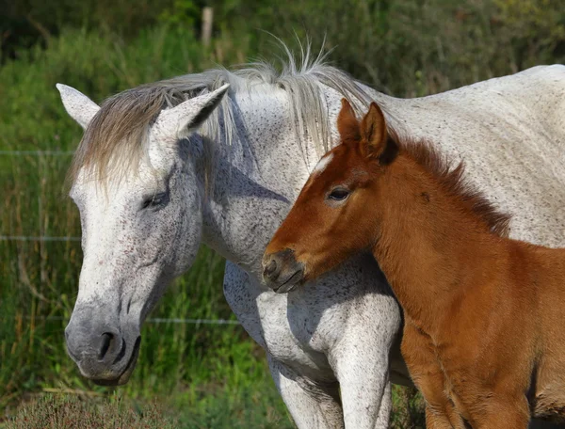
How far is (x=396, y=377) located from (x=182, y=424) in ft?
10.5

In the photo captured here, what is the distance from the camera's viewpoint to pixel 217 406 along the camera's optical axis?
11258 mm

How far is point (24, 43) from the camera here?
27.2 meters

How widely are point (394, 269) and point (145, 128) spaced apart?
4.28 feet

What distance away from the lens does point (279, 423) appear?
34.4 ft

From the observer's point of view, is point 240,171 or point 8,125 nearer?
point 240,171

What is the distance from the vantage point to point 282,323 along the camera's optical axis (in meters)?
6.94

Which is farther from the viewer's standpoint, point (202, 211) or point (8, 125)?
point (8, 125)

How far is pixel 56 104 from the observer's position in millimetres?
21125

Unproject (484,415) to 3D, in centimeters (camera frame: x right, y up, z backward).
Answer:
(77, -77, -662)

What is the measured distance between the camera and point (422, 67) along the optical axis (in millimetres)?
19484

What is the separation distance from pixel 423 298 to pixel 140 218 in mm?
1391

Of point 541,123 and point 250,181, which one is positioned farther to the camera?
point 541,123

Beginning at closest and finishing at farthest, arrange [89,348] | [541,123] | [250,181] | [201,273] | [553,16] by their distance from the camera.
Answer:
[89,348], [250,181], [541,123], [201,273], [553,16]

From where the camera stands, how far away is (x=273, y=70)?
7445 mm

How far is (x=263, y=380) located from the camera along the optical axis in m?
12.8

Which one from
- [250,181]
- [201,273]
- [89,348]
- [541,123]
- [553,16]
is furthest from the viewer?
[553,16]

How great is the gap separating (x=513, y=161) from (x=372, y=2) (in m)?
16.0

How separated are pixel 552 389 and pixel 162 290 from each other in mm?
1616

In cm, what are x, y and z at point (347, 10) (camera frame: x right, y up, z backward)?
(76, 239, -2031)

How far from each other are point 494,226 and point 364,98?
0.84 m

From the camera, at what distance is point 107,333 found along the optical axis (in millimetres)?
5840

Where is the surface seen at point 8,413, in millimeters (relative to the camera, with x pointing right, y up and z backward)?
(-1865, -1353, -11773)
